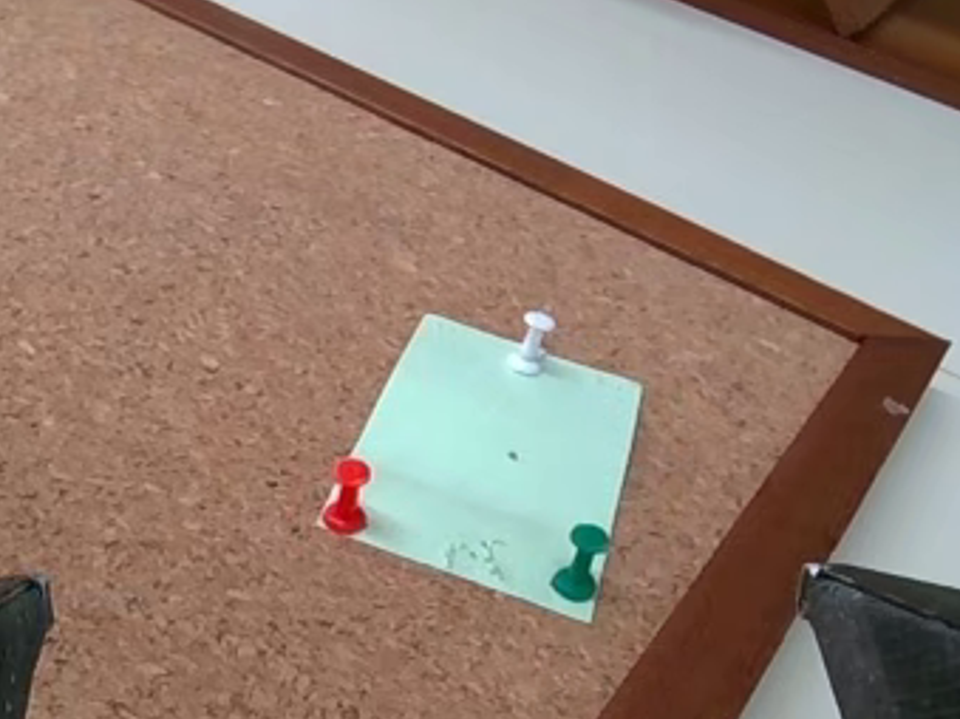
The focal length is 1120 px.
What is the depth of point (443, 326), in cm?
24.5
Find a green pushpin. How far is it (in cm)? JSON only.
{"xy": [573, 584], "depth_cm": 19.2}
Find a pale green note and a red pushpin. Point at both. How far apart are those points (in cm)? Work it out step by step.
Pale green note: at (491, 457), depth ≈ 21.5 cm
Red pushpin: at (346, 519), depth ≈ 19.6 cm
Gap in the image plane ≈ 3.1 cm
Depth gap = 21.5 - 19.6 = 1.9 cm
Total distance = √(gap in the image plane² + depth gap²) = √(3.1² + 1.9²) = 3.6 cm
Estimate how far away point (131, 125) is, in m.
0.29
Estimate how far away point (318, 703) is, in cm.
16.8
